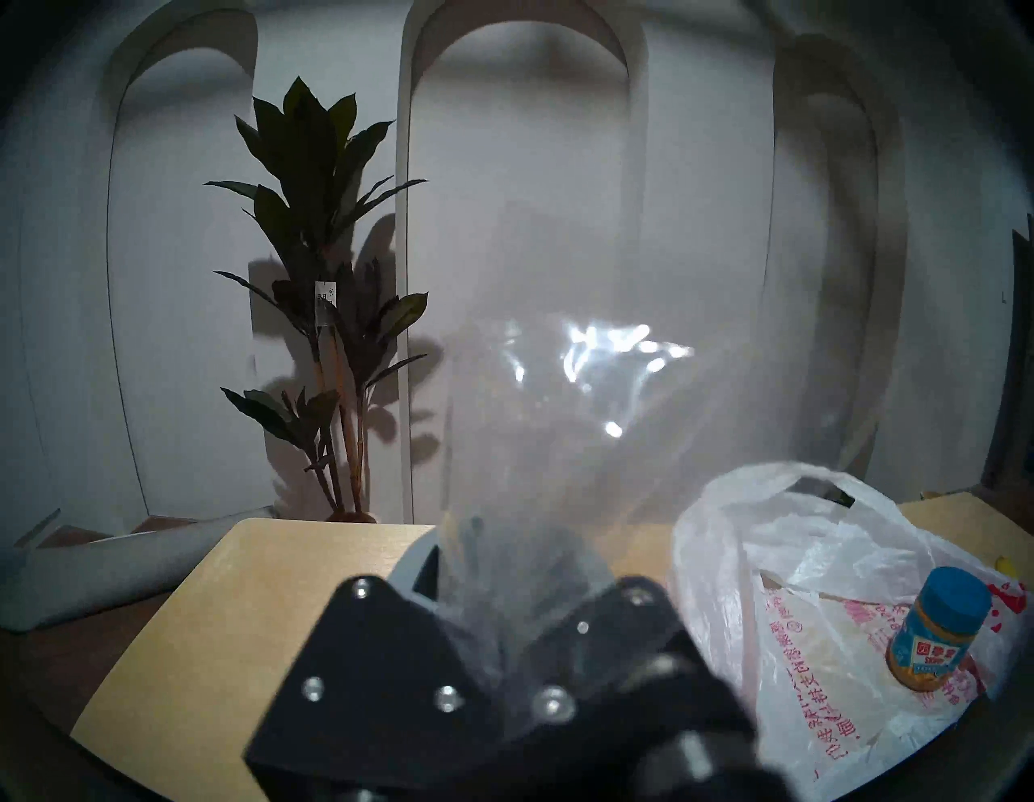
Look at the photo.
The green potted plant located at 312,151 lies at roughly 86 cm from the camera.
